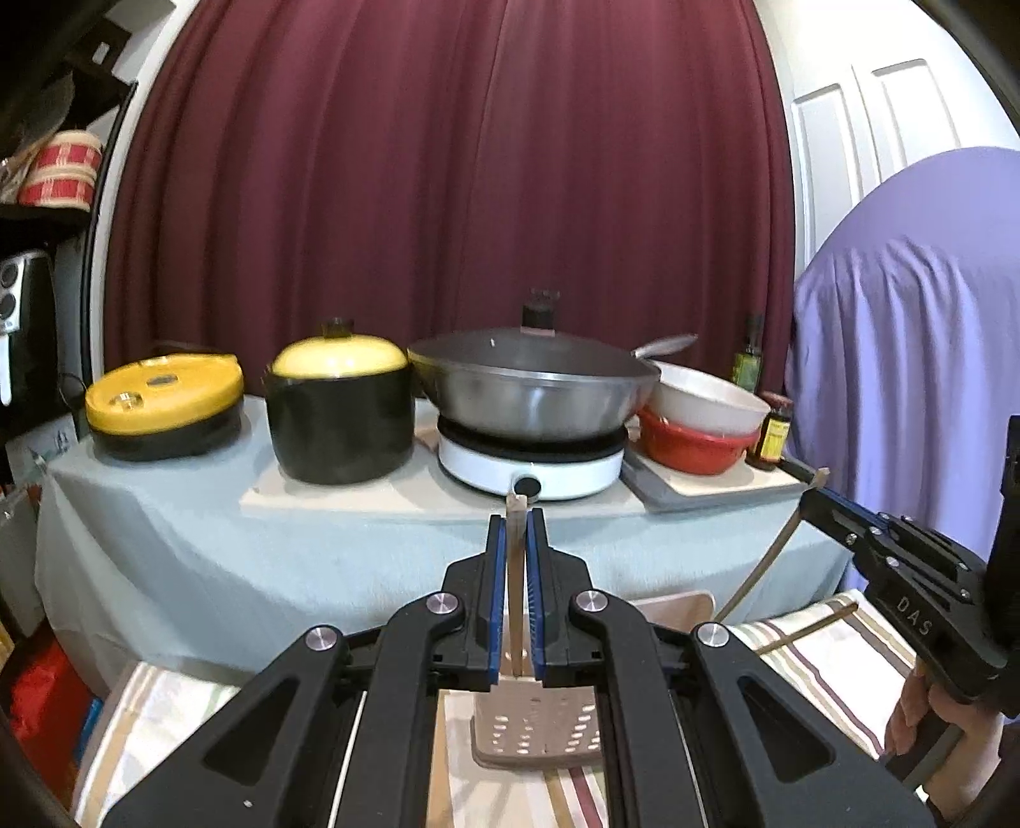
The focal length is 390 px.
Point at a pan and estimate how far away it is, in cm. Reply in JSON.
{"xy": [511, 383], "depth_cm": 38.3}
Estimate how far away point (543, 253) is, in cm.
77.0
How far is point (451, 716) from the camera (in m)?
0.282
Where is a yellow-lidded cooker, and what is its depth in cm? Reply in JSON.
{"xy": [178, 404], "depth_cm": 37.4}
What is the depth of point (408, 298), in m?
0.785
